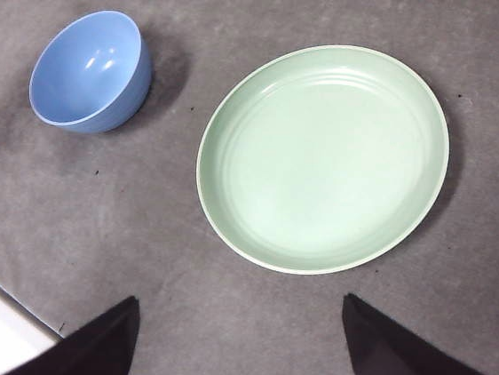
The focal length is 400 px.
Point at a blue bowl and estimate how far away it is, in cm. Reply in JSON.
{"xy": [90, 72], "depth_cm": 46.1}
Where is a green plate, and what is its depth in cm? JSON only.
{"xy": [322, 159], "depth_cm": 34.4}
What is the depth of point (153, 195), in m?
0.395
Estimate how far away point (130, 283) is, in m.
0.372
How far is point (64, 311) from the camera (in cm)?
38.6
